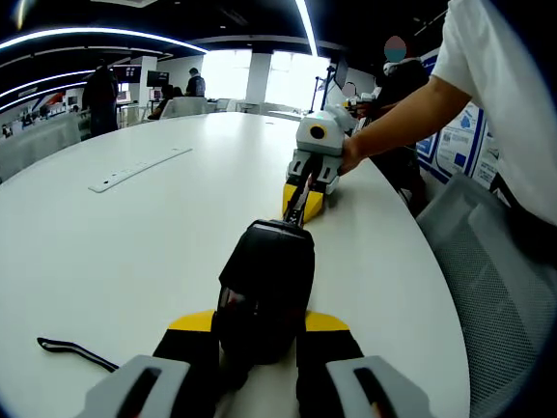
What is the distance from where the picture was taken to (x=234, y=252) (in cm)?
9.0

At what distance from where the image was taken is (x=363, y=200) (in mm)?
395

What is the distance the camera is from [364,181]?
520 millimetres

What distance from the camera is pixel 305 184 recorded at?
1.076 ft

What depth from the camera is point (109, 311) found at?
0.346ft

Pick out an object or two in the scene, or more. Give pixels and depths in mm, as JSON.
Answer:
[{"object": "black case", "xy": [265, 275], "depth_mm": 86}]

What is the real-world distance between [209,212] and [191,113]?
1.544m

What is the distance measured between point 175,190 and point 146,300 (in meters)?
0.199

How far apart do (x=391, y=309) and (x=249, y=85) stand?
6297mm

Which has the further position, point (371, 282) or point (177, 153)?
point (177, 153)

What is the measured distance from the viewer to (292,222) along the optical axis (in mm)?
254

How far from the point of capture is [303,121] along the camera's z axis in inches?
11.51

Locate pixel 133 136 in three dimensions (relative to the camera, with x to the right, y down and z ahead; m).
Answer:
(-0.540, -0.286, 0.593)

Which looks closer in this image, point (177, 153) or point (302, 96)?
point (177, 153)

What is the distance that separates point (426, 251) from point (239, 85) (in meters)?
6.350

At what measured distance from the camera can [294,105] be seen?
5119 mm

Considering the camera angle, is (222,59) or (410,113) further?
(222,59)

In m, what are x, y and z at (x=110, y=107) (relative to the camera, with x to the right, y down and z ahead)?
(-2.095, -1.350, 1.681)
